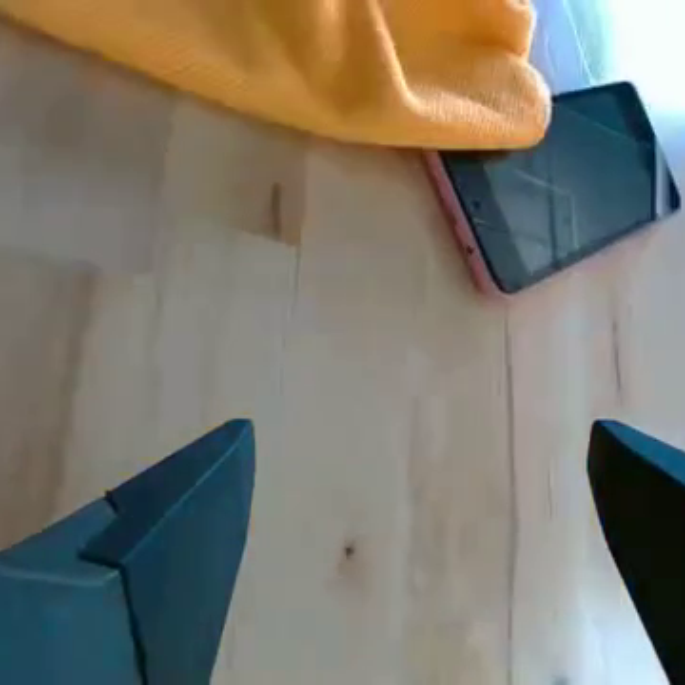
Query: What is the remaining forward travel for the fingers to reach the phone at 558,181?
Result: Still 0.170 metres.
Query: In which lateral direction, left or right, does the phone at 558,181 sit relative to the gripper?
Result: Looks like right.
